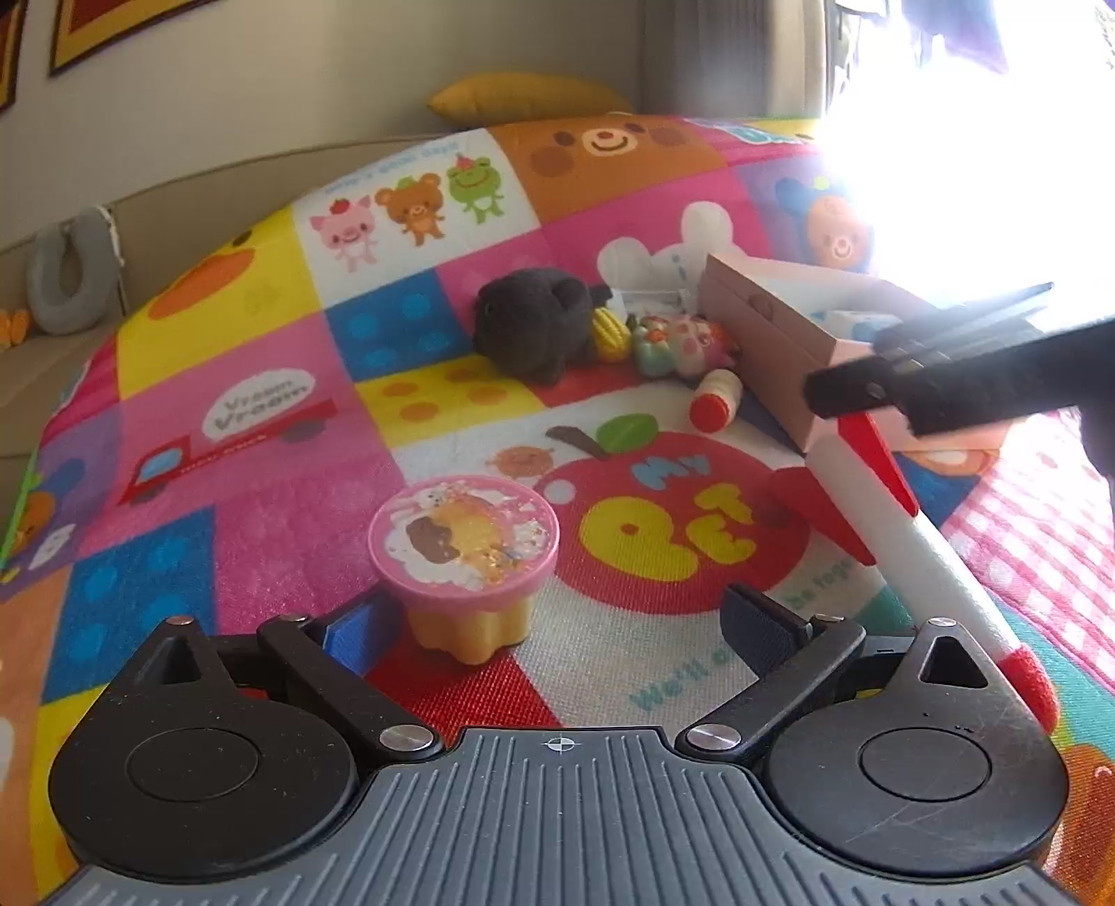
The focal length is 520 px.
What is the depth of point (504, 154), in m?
0.41
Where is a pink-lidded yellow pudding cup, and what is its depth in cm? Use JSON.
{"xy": [466, 548], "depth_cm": 14.2}
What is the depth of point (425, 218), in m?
0.40
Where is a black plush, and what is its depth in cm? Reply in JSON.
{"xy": [536, 313], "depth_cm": 30.2}
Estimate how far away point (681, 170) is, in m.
0.42
